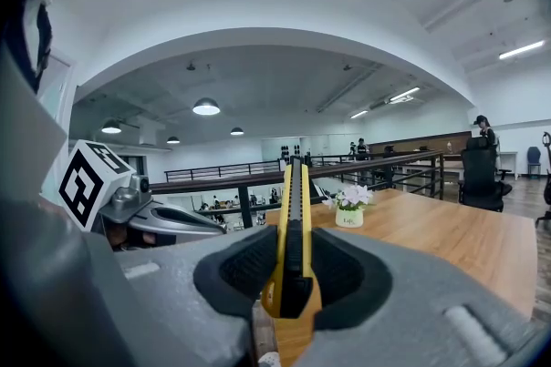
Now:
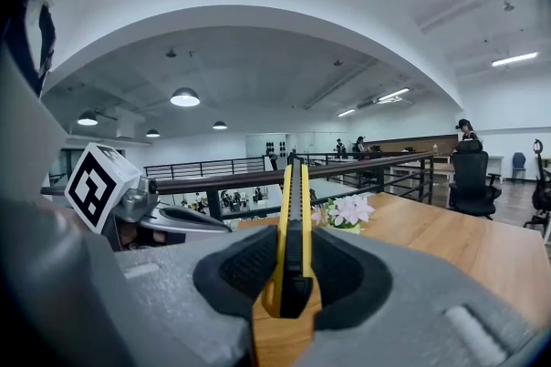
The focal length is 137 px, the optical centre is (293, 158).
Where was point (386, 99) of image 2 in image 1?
[397, 99]
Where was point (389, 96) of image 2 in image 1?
[400, 96]
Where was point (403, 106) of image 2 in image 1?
[415, 105]
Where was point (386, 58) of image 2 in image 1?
[391, 63]
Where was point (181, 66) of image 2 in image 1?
[200, 77]
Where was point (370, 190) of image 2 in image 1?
[377, 188]
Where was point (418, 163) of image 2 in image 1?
[429, 162]
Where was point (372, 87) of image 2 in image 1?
[383, 88]
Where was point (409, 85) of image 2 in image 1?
[419, 83]
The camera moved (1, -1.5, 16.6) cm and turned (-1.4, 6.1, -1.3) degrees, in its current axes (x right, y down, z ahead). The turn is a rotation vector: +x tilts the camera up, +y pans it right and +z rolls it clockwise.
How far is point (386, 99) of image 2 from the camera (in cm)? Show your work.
In image 1: (397, 99)
Lens distortion: too large to triangulate
Depth ≈ 436.8 cm
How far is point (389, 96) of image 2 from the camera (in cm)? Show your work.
In image 1: (400, 96)
Lens distortion: too large to triangulate
Depth ≈ 417.2 cm
